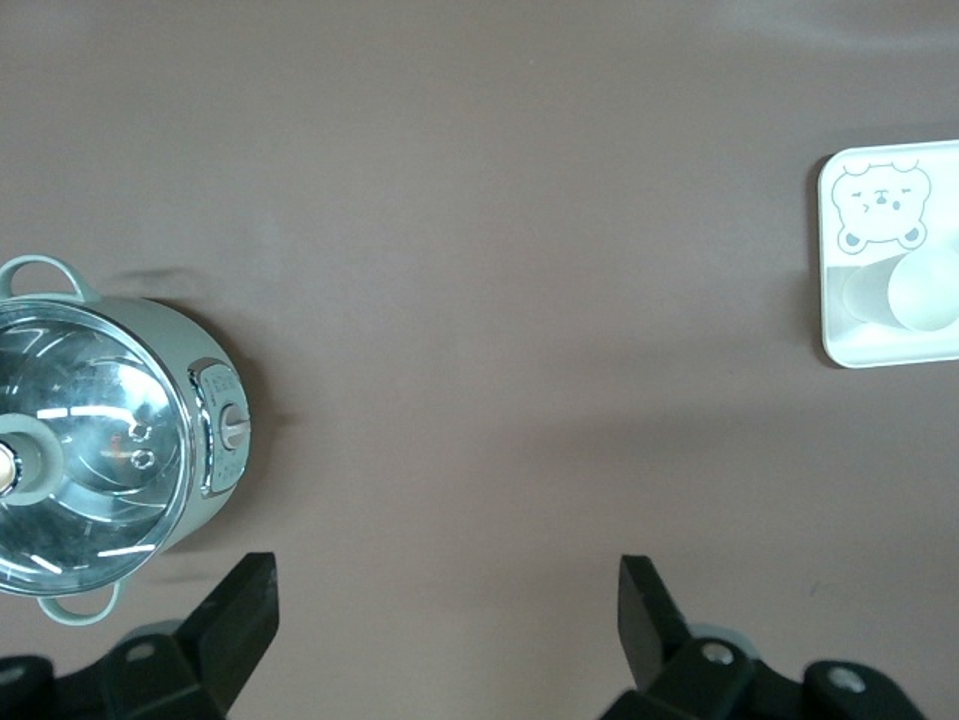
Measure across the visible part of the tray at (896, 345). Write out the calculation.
Actual size ~ 22.2 cm
Edge pixels: (887, 146), (887, 365)
Size in the image = 365 - 146 = 219 px
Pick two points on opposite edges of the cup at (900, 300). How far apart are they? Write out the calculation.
Actual size ~ 6.4 cm
Edge pixels: (900, 255), (900, 327)
Size in the image = 327 - 255 = 72 px
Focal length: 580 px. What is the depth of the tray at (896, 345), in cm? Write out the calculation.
Distance from the camera = focal length * actual size / size in the image = 580 * 22.2 / 219 = 58.8 cm
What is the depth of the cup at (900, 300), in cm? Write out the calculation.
Distance from the camera = focal length * actual size / size in the image = 580 * 6.4 / 72 = 51.6 cm
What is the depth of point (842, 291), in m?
0.594
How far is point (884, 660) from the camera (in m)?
0.634
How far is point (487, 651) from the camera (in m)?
0.625
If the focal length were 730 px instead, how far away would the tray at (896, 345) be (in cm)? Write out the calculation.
Distance from the camera = focal length * actual size / size in the image = 730 * 22.2 / 219 = 74.0 cm
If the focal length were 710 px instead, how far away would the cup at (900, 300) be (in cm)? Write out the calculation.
Distance from the camera = focal length * actual size / size in the image = 710 * 6.4 / 72 = 63.1 cm
